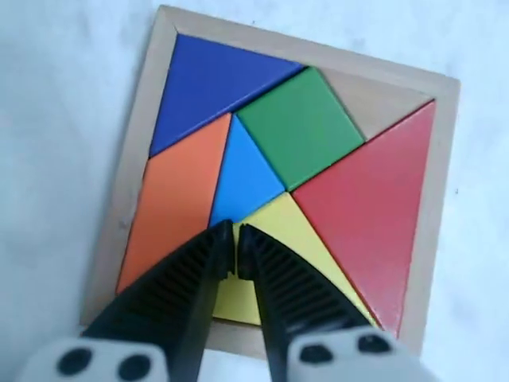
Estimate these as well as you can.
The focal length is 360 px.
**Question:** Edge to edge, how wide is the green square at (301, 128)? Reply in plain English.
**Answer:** About 3.6 centimetres.

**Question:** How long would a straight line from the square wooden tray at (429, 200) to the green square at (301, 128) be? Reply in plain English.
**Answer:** Estimated: 5.7 centimetres.

